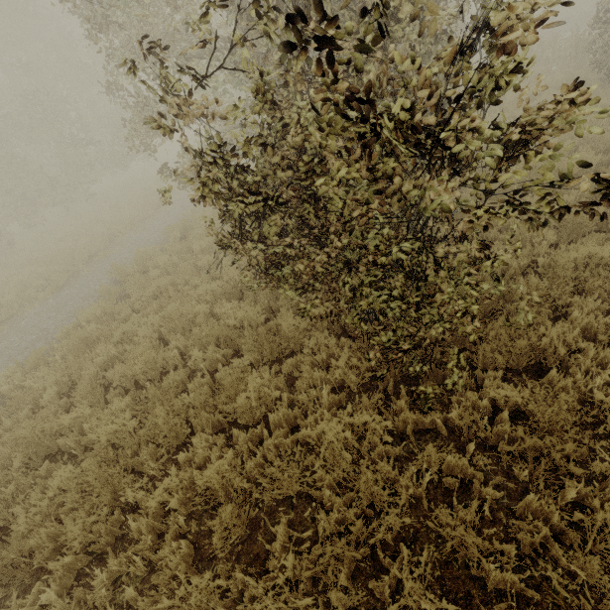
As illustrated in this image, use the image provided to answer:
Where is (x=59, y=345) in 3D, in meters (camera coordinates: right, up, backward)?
(-5.76, -0.95, -7.40)

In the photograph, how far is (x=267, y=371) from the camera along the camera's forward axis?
4633mm

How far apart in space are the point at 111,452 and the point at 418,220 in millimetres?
4630

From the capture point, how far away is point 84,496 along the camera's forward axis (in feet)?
14.2

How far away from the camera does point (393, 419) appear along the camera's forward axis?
410cm

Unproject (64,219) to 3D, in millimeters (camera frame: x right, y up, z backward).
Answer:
(-14491, 5155, -18987)

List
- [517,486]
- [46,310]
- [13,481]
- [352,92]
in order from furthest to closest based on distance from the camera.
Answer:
[46,310]
[13,481]
[517,486]
[352,92]

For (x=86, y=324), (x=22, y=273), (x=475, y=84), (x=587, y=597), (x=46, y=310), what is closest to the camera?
(x=475, y=84)

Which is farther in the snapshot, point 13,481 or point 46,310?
point 46,310

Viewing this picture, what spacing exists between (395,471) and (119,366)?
16.1 feet

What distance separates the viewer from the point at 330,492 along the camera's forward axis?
142 inches

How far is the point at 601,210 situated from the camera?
551 cm

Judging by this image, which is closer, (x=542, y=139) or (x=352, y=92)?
(x=352, y=92)

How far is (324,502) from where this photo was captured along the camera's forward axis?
3403mm

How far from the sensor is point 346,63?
132cm

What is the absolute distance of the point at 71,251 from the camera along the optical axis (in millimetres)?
13755

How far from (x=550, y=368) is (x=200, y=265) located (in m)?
7.76

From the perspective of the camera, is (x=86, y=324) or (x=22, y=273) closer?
(x=86, y=324)

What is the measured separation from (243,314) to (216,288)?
179 cm

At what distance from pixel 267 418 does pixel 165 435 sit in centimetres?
164

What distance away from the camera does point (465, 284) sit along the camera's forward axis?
3.09 metres

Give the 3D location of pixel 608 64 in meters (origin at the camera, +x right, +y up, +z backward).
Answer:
(10.90, 8.63, -11.34)

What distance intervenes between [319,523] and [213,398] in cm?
240
